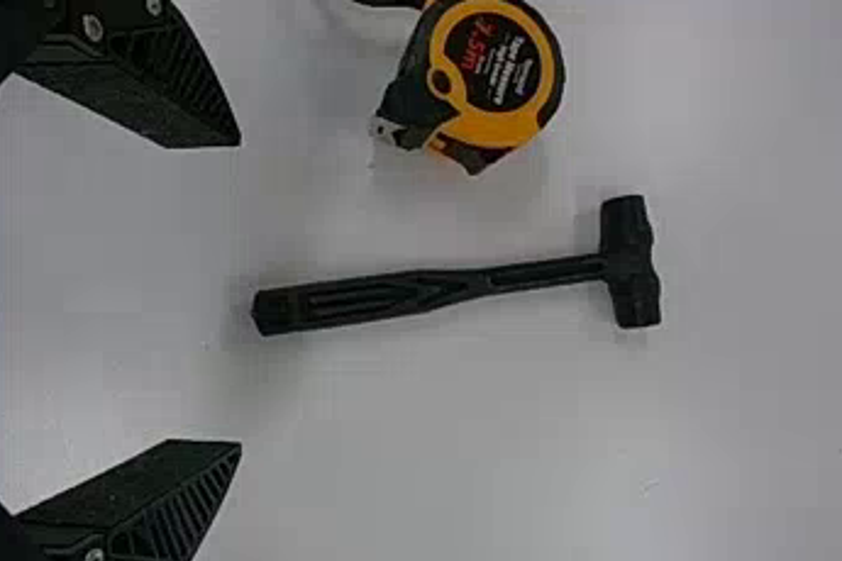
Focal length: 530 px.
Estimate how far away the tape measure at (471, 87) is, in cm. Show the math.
Physical size ~ 8.0 cm
Edge pixels: (389, 87), (562, 87)
Size in pixels = 562 - 389 = 173 px
Distance from the camera = focal length * physical size / size in pixels = 530 * 8.0 / 173 = 24.5 cm
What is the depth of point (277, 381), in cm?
24.1
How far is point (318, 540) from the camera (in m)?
0.244
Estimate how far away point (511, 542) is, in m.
0.271
